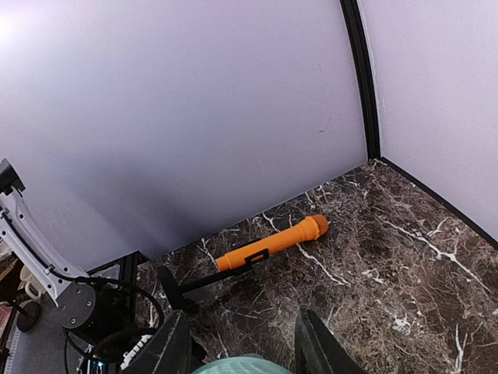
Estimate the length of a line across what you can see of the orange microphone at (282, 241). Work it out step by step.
Actual span ≈ 22.8 cm
Edges: (219, 270), (326, 221)
Span in pixels = sqrt((326 - 219)^2 + (270 - 221)^2) = 118 px
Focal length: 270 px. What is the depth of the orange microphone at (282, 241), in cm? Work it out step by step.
Depth = focal length * actual span / span in pixels = 270 * 22.8 / 118 = 52.2 cm
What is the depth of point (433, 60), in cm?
36.5
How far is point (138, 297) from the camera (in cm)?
54.7
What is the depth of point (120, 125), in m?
0.519
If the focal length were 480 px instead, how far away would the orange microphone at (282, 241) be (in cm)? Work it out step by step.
Depth = focal length * actual span / span in pixels = 480 * 22.8 / 118 = 92.7 cm
